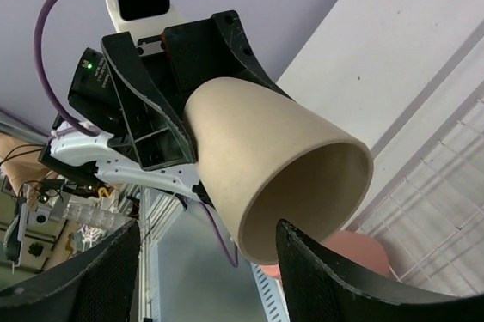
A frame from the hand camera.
Physically, the cup is about 10.7 centimetres in length.
Measured across, the cup comes to 6.9 centimetres.
The cup appears at a camera distance of 13.6 centimetres.
